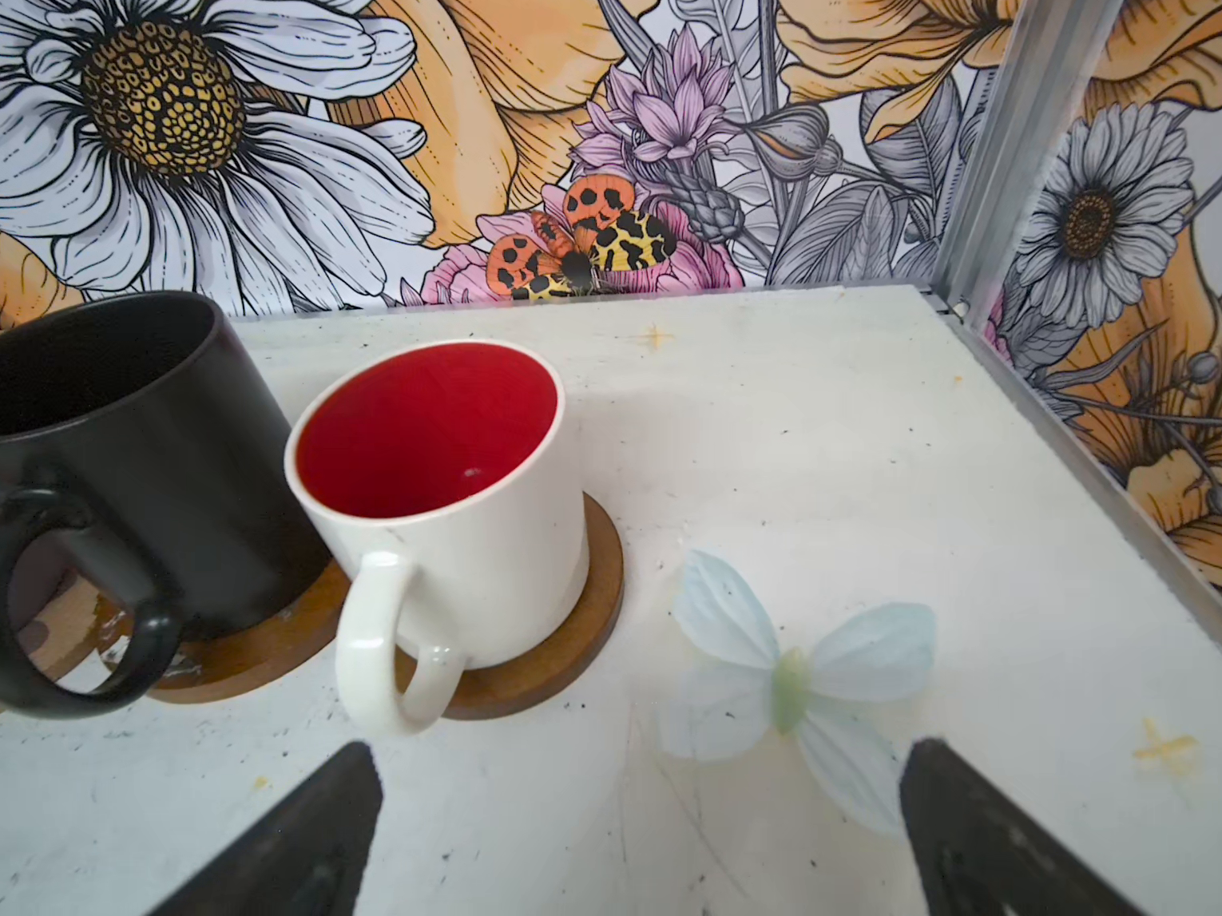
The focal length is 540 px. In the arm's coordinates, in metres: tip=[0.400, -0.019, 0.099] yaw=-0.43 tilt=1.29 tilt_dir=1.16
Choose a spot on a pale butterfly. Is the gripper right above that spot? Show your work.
Pale butterfly: pixel (759, 687)
Going straight down, the gripper lands at: (649, 897)
Offset right in the image ≈ 0.043 m
Offset up in the image ≈ 0.058 m
Image right, in the arm's axes = (cos(yaw), sin(yaw)) = (cos(-0.43), sin(-0.43)) = (0.909, -0.417)
Image up, in the arm's axes = (-sin(yaw), cos(yaw)) = (0.417, 0.909)
Move = offset right × image right + offset up × image up = 0.043 × (0.909, -0.417) + 0.058 × (0.417, 0.909) = (0.063, 0.035) m
Goal = tip + move = (0.400, -0.019) + (0.063, 0.035) = (0.463, 0.016) m
Distance to move = √(0.063² + 0.035²) = 0.072 m
Lined up (within 0.02 m)? 0.072 ≥ 0.02, so no
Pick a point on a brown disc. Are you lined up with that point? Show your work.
Brown disc: pixel (498, 691)
Going straight down, the gripper lands at: (649, 897)
Offset right in the image ≈ -0.052 m
Offset up in the image ≈ 0.054 m
Image right, in the arm's axes = (cos(yaw), sin(yaw)) = (cos(-0.43), sin(-0.43)) = (0.909, -0.417)
Image up, in the arm's axes = (-sin(yaw), cos(yaw)) = (0.417, 0.909)
Move = offset right × image right + offset up × image up = -0.052 × (0.909, -0.417) + 0.054 × (0.417, 0.909) = (-0.025, 0.071) m
Goal = tip + move = (0.400, -0.019) + (-0.025, 0.071) = (0.375, 0.052) m
Distance to move = √((-0.025)² + 0.071²) = 0.075 m
Lined up (within 0.02 m)? 0.075 ≥ 0.02, so no
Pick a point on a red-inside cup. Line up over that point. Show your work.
Red-inside cup: pixel (424, 431)
Going straight down, the gripper lands at: (649, 897)
Offset right in the image ≈ -0.083 m
Offset up in the image ≈ 0.127 m
Image right, in the arm's axes = (cos(yaw), sin(yaw)) = (cos(-0.43), sin(-0.43)) = (0.909, -0.417)
Image up, in the arm's axes = (-sin(yaw), cos(yaw)) = (0.417, 0.909)
Move = offset right × image right + offset up × image up = -0.083 × (0.909, -0.417) + 0.127 × (0.417, 0.909) = (-0.022, 0.150) m
Goal = tip + move = (0.400, -0.019) + (-0.022, 0.150) = (0.378, 0.131) m
Distance to move = √((-0.022)² + 0.150²) = 0.152 m
Already lined up (within 0.02 m)? 0.152 ≥ 0.02, so no
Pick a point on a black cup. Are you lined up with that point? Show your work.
Black cup: pixel (115, 414)
Going straight down, the gripper lands at: (649, 897)
Offset right in the image ≈ -0.146 m
Offset up in the image ≈ 0.085 m
Image right, in the arm's axes = (cos(yaw), sin(yaw)) = (cos(-0.43), sin(-0.43)) = (0.909, -0.417)
Image up, in the arm's axes = (-sin(yaw), cos(yaw)) = (0.417, 0.909)
Move = offset right × image right + offset up × image up = -0.146 × (0.909, -0.417) + 0.085 × (0.417, 0.909) = (-0.097, 0.138) m
Goal = tip + move = (0.400, -0.019) + (-0.097, 0.138) = (0.303, 0.119) m
Distance to move = √((-0.097)² + 0.138²) = 0.169 m
Lined up (within 0.02 m)? 0.169 ≥ 0.02, so no
